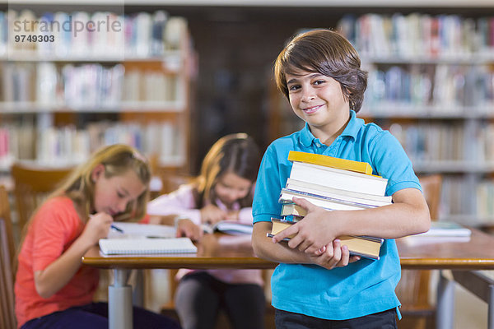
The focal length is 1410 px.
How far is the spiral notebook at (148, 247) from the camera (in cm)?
333.0
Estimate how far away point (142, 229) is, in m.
3.570
